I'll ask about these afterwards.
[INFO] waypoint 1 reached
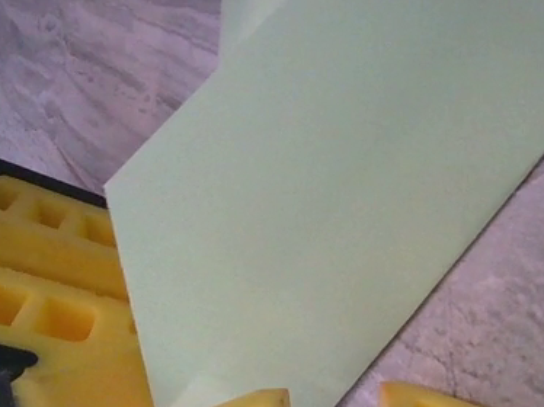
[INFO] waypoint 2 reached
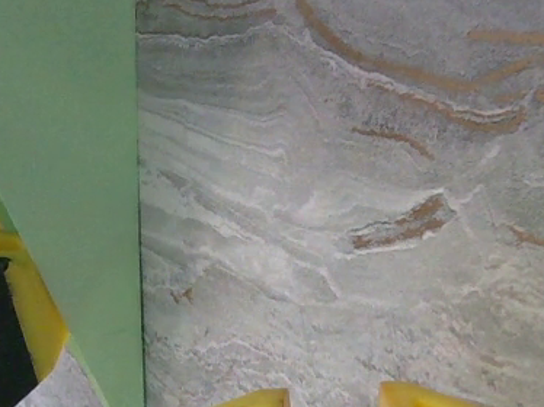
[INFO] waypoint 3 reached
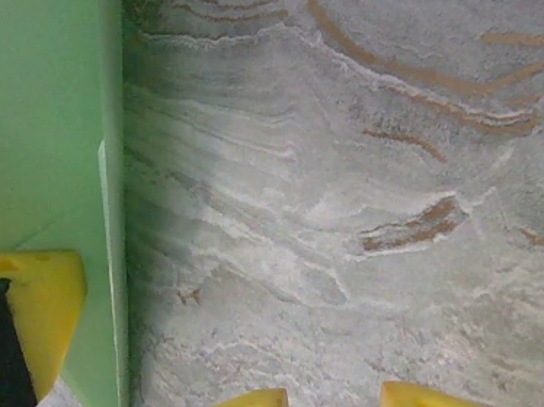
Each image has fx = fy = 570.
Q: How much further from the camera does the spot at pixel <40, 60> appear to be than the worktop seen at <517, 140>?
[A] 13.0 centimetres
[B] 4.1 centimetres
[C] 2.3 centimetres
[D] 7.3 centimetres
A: D
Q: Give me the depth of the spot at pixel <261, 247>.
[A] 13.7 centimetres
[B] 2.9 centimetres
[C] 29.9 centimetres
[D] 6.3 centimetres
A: A
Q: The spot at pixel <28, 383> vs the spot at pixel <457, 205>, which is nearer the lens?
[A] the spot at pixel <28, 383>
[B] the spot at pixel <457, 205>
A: B
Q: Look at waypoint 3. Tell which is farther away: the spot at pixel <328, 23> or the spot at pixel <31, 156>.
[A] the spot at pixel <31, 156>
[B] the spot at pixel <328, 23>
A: A
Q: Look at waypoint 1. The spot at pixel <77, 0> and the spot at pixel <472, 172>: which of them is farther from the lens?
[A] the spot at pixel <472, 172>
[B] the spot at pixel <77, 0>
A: B
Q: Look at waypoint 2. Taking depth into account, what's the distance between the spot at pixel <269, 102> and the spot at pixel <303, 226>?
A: 2.8 centimetres
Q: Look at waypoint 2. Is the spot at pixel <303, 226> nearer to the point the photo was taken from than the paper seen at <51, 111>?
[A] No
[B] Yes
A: B
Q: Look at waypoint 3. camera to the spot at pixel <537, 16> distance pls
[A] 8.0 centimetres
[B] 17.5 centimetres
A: A
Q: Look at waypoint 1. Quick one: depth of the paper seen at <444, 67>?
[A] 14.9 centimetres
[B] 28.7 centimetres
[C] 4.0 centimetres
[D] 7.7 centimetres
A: D
